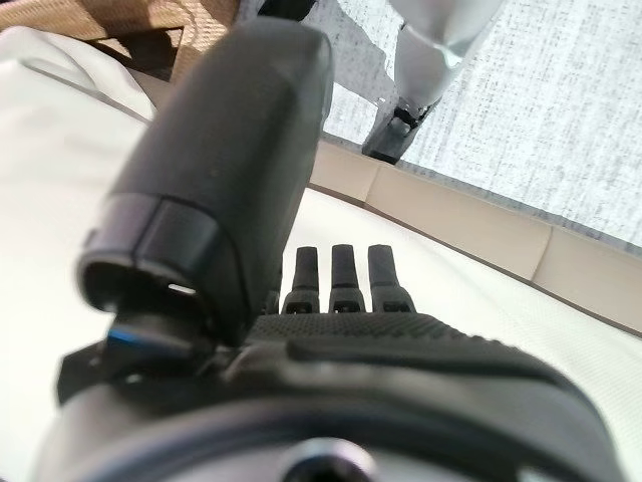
Question: the depth at pixel (475,207)? Tell me briefly.
Answer: 391 millimetres or so.

Question: Pixel (387,112) is how far from the camera? Tell me briefly.
Answer: Close to 621 millimetres.

Question: Give me the range from the camera to pixel (566,52). Answer in a sentence.
Answer: I'd say 558 millimetres.

Question: the depth at pixel (99,123)? Tell me briefly.
Answer: Looks like 442 millimetres.

